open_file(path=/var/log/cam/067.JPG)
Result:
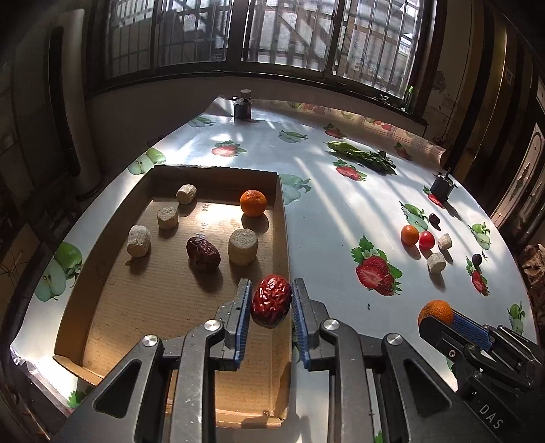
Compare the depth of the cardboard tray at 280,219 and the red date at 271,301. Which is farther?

The cardboard tray.

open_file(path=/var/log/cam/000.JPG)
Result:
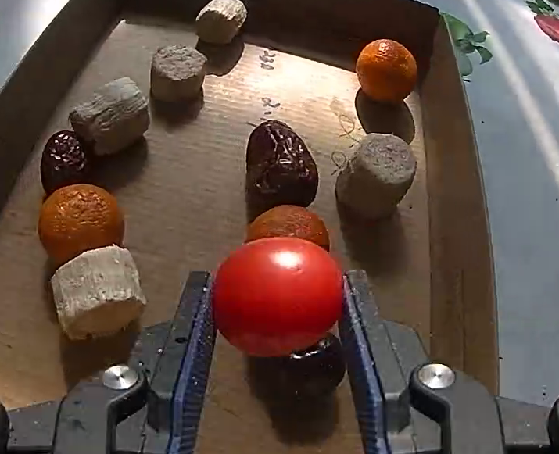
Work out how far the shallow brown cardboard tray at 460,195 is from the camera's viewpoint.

Around 0.211 meters.

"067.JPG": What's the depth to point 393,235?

Around 0.294 meters.

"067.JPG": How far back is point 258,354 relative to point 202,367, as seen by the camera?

Around 0.104 meters.

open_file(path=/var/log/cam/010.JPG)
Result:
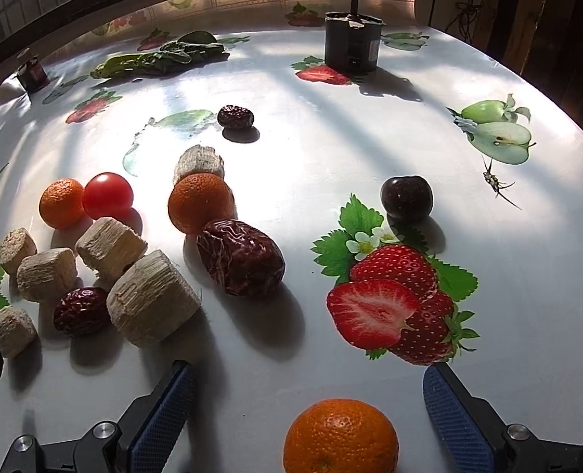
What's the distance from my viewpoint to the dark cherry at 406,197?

Around 0.146 meters.

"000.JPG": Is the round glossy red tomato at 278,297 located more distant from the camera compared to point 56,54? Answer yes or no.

No.

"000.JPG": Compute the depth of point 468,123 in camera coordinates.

Around 0.218 meters.

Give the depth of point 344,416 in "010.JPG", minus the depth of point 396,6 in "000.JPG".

-0.188 meters.

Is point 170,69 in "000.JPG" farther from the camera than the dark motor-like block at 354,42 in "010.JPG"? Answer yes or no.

No.

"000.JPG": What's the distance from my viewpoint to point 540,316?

Around 0.215 meters.

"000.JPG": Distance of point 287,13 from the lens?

Around 0.276 meters.

